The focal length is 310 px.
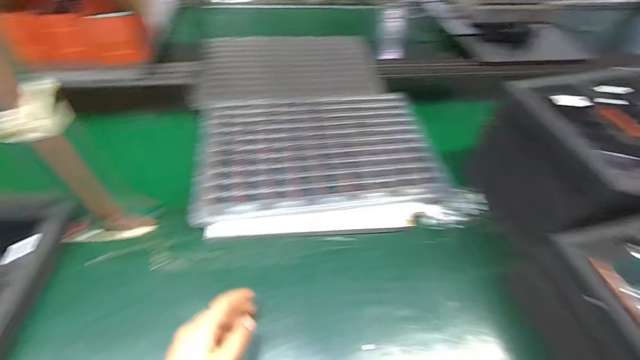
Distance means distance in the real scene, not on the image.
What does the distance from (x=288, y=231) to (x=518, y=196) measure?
1.475 ft

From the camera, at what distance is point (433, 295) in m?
0.488

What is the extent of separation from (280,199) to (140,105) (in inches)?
20.71

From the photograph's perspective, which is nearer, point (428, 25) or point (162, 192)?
point (162, 192)

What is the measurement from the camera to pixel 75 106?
0.688 meters

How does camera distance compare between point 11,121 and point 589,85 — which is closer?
point 11,121

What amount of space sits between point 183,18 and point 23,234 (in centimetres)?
82.9

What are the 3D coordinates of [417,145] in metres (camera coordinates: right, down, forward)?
(0.202, -0.071, 0.631)

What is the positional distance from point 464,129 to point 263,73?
832 mm

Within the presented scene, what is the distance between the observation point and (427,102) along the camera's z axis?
1322mm

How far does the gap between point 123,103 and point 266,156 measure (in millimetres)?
442

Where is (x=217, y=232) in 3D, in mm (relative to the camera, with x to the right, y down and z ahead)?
(-168, 86, 515)

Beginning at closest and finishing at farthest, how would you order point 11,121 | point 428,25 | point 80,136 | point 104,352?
point 11,121
point 104,352
point 80,136
point 428,25

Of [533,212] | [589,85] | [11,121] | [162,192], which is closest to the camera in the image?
[11,121]

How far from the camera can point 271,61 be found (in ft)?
2.904

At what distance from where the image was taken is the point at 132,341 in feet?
1.505

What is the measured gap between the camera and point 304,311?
52.2 centimetres

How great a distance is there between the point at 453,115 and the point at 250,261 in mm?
1071

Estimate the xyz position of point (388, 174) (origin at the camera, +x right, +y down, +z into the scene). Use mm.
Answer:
(134, -11, 596)

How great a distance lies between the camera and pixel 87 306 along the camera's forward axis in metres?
0.454

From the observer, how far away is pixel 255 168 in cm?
56.7

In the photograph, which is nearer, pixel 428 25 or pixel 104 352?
pixel 104 352

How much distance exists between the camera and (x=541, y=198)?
0.537 meters
